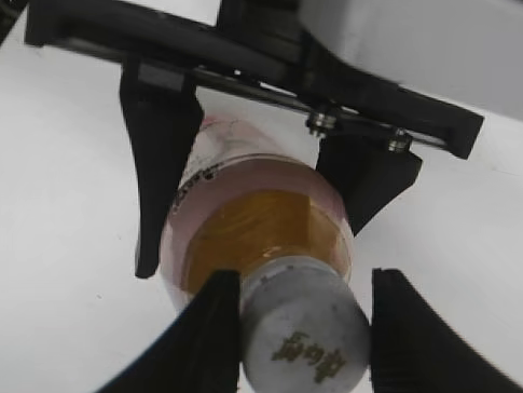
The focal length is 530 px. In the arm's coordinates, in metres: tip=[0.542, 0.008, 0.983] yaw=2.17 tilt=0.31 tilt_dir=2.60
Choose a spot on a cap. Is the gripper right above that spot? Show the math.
Cap: pixel (304, 324)
Where the gripper would land: (308, 314)
Offset right in the image: about -0.005 m
Offset up in the image: about 0.006 m
Image right, in the arm's axes = (cos(yaw), sin(yaw)) = (cos(2.17), sin(2.17)) = (-0.564, 0.826)
Image up, in the arm's axes = (-sin(yaw), cos(yaw)) = (-0.826, -0.564)
Move = offset right * image right + offset up * image up = -0.005 * (-0.564, 0.826) + 0.006 * (-0.826, -0.564) = (-0.002, -0.008) m
New position = tip + move = (0.542, 0.008) + (-0.002, -0.008) = (0.540, 0.000) m
Length of the move = sqrt((-0.002)^2 + (-0.008)^2) = 0.008 m
Lined up (within 0.02 m)? 0.008 < 0.02, so yes
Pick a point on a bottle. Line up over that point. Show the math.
Bottle: pixel (253, 212)
Where the gripper would land: (308, 314)
Offset right in the image: about -0.007 m
Offset up in the image: about 0.017 m
Image right, in the arm's axes = (cos(yaw), sin(yaw)) = (cos(2.17), sin(2.17)) = (-0.564, 0.826)
Image up, in the arm's axes = (-sin(yaw), cos(yaw)) = (-0.826, -0.564)
Move = offset right * image right + offset up * image up = -0.007 * (-0.564, 0.826) + 0.017 * (-0.826, -0.564) = (-0.010, -0.015) m
New position = tip + move = (0.542, 0.008) + (-0.010, -0.015) = (0.532, -0.007) m
Length of the move = sqrt((-0.010)^2 + (-0.015)^2) = 0.018 m
Lined up before moving (within 0.02 m)? 0.018 < 0.02, so yes
